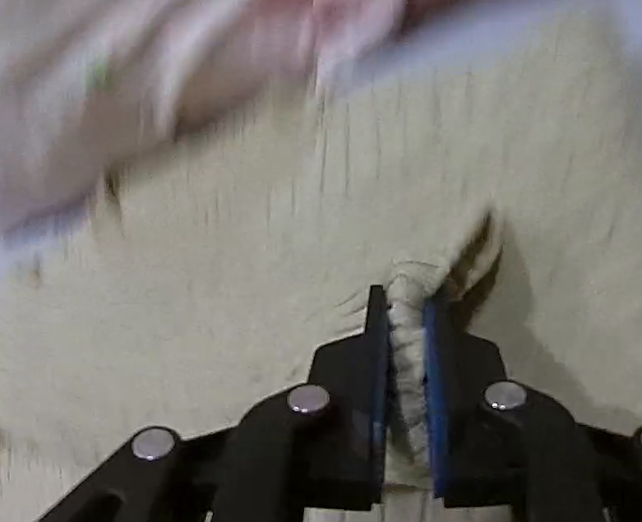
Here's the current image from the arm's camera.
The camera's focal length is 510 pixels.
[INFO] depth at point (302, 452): 8.0 cm
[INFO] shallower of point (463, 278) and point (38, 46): Point (463, 278)
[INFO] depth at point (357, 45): 23.0 cm
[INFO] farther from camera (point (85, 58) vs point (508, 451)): Point (85, 58)
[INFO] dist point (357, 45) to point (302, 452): 20.4 cm
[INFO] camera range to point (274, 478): 6.9 cm
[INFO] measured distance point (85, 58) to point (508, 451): 30.6 cm
